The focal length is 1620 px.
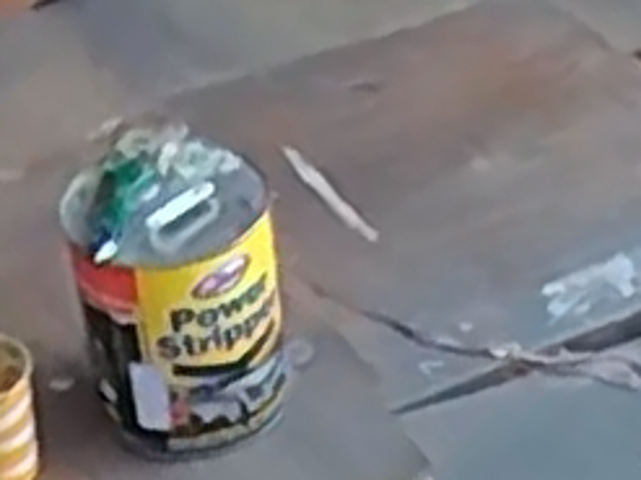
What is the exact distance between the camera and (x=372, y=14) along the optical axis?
2.030m

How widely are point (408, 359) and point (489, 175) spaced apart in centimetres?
35.3

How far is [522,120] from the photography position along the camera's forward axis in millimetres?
1801

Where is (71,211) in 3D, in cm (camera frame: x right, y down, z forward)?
(-19.8, -2.3, 129.3)

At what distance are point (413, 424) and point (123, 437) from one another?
246 mm

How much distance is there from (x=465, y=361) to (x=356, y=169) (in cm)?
34.4

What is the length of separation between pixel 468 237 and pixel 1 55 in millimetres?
651

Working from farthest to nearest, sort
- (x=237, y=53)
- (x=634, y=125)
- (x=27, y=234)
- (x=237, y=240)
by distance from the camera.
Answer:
(x=237, y=53) > (x=634, y=125) > (x=27, y=234) > (x=237, y=240)

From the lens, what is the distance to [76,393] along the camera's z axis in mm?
1398

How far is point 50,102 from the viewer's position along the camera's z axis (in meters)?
1.825

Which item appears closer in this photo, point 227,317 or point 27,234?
point 227,317

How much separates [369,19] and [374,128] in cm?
24.9

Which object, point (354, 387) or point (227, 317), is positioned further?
point (354, 387)

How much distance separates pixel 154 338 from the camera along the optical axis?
1.266m

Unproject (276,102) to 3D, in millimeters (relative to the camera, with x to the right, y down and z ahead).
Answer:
(-51, -158, 1864)

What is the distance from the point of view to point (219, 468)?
1.359 metres

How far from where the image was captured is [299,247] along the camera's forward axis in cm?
157.2

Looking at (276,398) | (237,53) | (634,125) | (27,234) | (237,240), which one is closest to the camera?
(237,240)

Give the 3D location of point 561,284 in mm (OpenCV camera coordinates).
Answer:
(228, 42, 1529)

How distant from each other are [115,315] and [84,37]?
75.3cm

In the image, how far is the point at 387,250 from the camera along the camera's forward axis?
5.239 feet

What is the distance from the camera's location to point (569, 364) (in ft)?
4.764

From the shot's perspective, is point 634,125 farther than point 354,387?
Yes
